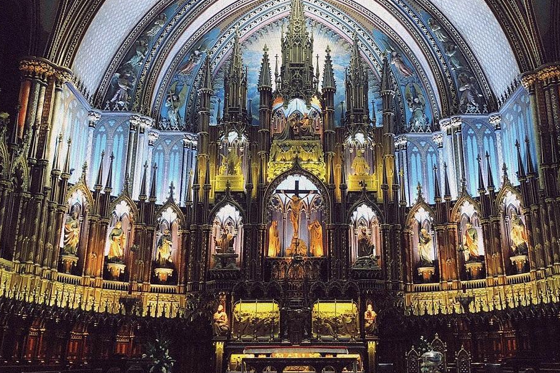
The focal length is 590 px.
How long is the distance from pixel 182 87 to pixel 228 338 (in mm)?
13005

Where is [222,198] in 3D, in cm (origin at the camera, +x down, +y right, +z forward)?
(51, -241, 2513)

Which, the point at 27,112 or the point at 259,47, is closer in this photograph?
the point at 27,112

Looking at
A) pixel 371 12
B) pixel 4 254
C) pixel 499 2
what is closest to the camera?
pixel 4 254

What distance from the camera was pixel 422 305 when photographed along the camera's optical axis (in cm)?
2394

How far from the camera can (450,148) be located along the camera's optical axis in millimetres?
26564

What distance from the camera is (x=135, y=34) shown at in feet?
89.7

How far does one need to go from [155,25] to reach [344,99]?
9.95 metres

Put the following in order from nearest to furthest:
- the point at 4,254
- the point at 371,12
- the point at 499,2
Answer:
1. the point at 4,254
2. the point at 499,2
3. the point at 371,12

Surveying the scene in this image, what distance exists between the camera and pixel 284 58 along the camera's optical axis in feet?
90.2

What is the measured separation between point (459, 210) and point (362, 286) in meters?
5.10

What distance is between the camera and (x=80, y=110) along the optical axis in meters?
25.1

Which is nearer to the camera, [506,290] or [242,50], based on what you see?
[506,290]

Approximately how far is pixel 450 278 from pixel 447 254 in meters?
0.98

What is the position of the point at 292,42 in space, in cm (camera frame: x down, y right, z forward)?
(-681, 57, 2767)

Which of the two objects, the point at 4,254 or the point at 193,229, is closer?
the point at 4,254

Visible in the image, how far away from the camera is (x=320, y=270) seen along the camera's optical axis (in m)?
24.4

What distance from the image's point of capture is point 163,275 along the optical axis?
2478cm

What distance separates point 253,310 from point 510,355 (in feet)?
32.1

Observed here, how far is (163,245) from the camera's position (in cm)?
2484

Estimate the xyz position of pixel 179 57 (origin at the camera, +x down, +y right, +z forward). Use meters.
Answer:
(-6.42, -5.00, 29.52)

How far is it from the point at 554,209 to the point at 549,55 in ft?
19.8

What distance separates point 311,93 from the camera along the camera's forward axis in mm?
26674
